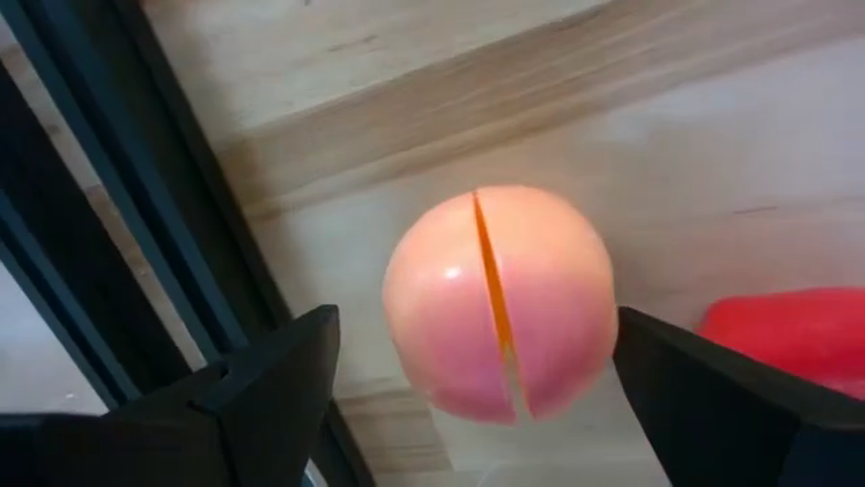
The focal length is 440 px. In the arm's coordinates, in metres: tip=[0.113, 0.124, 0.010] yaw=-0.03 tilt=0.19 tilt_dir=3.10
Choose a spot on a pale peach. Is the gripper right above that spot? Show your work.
Pale peach: pixel (499, 300)
Where the gripper would land: (476, 325)
Offset right in the picture ≈ 0.005 m
Offset up in the picture ≈ 0.017 m
Picture right, in the arm's axes = (cos(yaw), sin(yaw)) = (cos(-0.03), sin(-0.03)) = (1.000, -0.030)
Picture up, in the arm's axes = (-sin(yaw), cos(yaw)) = (0.030, 1.000)
Move = offset right · picture right + offset up · picture up = 0.005 · (1.000, -0.030) + 0.017 · (0.030, 1.000) = (0.006, 0.017) m
Target = tip + move = (0.113, 0.124) + (0.006, 0.017) = (0.119, 0.141) m
Length of the move = √(0.006² + 0.017²) = 0.018 m
Lined up (within 0.02 m)? 0.018 < 0.02, so yes
